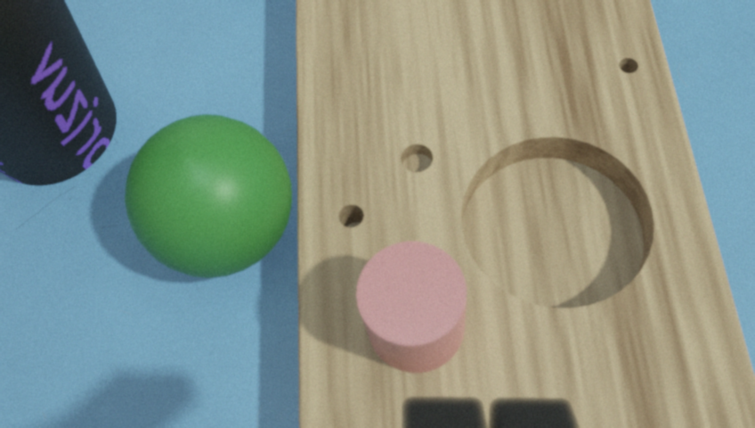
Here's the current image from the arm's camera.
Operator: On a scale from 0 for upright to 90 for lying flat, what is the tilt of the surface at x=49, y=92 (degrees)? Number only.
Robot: 7
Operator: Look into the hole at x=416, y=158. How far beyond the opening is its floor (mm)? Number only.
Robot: 5
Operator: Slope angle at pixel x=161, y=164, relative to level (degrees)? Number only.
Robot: 16
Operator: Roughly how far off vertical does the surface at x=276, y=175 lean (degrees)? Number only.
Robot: 25
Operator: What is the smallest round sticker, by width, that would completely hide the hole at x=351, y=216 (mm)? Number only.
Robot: 7
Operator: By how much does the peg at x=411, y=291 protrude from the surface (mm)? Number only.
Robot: 24
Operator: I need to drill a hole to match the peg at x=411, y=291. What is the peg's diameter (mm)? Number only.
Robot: 23
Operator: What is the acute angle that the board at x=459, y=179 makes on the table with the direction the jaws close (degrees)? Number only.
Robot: 86
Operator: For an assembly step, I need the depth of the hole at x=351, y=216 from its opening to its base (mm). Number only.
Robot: 11
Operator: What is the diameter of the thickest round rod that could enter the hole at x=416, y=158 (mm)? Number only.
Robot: 9
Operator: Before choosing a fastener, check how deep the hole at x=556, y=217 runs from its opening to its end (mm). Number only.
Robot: 11
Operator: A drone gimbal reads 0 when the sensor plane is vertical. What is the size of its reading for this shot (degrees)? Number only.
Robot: 64
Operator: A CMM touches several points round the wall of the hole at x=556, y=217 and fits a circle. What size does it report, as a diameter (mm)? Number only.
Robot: 47
